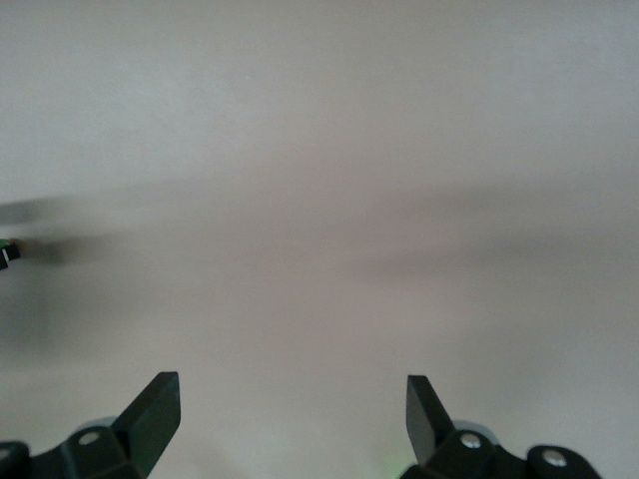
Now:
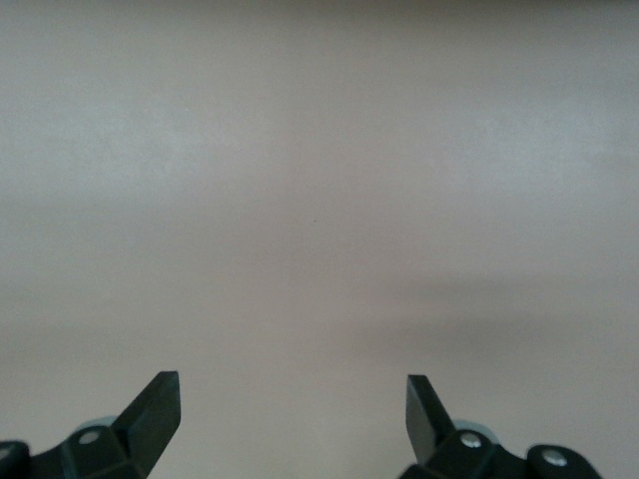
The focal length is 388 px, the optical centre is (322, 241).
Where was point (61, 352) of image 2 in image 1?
[164, 339]
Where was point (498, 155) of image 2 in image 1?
[615, 76]
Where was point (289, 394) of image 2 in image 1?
[388, 359]
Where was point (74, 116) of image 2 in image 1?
[135, 102]
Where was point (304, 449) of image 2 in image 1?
hidden
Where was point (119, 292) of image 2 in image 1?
[209, 278]
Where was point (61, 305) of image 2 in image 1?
[156, 295]
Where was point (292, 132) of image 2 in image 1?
[368, 85]
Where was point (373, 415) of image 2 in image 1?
[476, 373]
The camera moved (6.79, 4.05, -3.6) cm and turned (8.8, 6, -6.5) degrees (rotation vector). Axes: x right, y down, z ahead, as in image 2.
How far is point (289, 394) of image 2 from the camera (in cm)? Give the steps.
Match in image 1: (388, 359)
Lens distortion: small
With the camera's turn undone = (388, 359) rotated by (-8.8, -6, 6.5) degrees = (332, 431)
Disparity in x = 332 − 289 = 43 px
Pixels from centre = 332 − 322 = 10 px
Depth = (focal length × move right − pixels from centre × move ahead) ÷ disparity = (388 × 6.79 − 10 × (-3.6)) ÷ 43 = (2634.52 − (-36)) ÷ 43 = 2670.52 ÷ 43 = 62.1 cm
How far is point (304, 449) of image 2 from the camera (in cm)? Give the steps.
Match in image 1: hidden, so can't triangulate
Depth ≈ 63.0 cm
